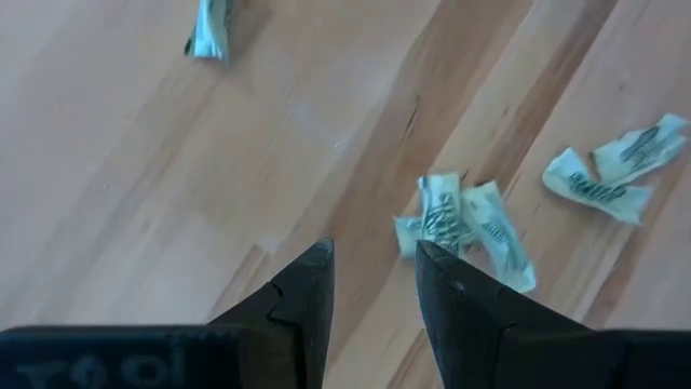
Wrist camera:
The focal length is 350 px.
For the arm to point straight at the thin white packet near column 637, row 152, its up/down shift in the gripper's own frame is 0.01 meters up.
The lateral correction needed for the paper near column 620, row 200 is to the right.
The fingertips would draw even with the paper near column 620, row 200 after a forward move of 0.09 meters.
Measured left/right from the fingertips, the thin white packet near column 637, row 152 sits 0.16 meters to the right.
From the viewpoint of this photo, the thin white packet near column 637, row 152 is 0.20 meters away.
